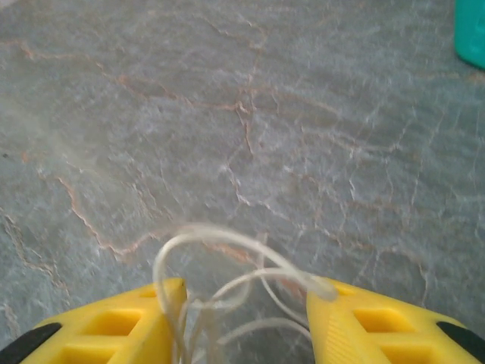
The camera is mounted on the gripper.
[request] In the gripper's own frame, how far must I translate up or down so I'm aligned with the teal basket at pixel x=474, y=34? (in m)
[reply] Up by 0.073 m.
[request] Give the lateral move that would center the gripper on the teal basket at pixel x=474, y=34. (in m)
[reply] Right by 0.125 m.
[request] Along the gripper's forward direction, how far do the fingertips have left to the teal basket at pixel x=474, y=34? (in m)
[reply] 0.111 m.
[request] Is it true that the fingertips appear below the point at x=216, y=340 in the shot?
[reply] No.
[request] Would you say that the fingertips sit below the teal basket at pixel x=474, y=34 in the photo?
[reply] Yes.
